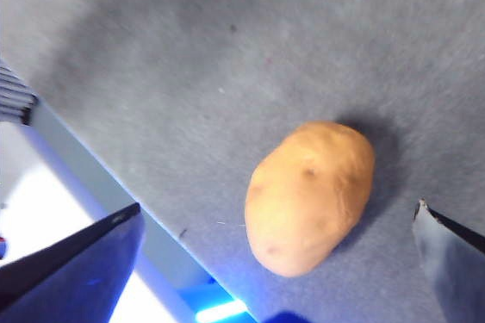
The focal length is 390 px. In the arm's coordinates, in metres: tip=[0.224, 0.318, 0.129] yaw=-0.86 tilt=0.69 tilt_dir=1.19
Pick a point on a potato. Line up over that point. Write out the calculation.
Potato: at (309, 196)
Where the gripper would land: (326, 219)
Error right in the image ≈ -0.007 m
Error up in the image ≈ 0.010 m
Image right, in the arm's axes = (cos(yaw), sin(yaw)) = (cos(-0.86), sin(-0.86)) = (0.652, -0.758)
Image up, in the arm's axes = (-sin(yaw), cos(yaw)) = (0.758, 0.652)
Move = error right × image right + error up × image up = -0.007 × (0.652, -0.758) + 0.010 × (0.758, 0.652) = (0.003, 0.012) m
Target = tip + move = (0.224, 0.318) + (0.003, 0.012) = (0.227, 0.330) m
Length of the move = √(0.003² + 0.012²) = 0.012 m
Lined up before the move (within 0.02 m)? 0.012 < 0.02, so yes
